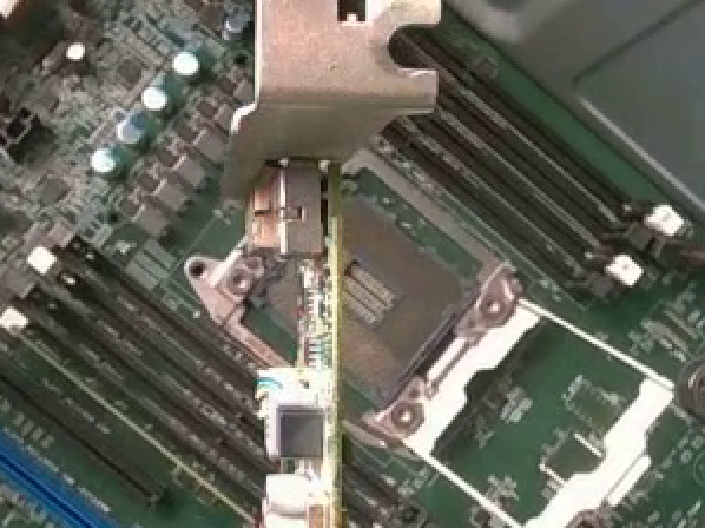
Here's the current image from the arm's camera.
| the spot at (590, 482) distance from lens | 27 centimetres |
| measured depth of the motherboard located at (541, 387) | 32 centimetres |
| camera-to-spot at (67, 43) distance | 30 centimetres |
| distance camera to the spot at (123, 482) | 29 centimetres |
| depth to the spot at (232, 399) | 30 centimetres |
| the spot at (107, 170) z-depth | 30 centimetres |
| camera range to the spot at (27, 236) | 30 centimetres |
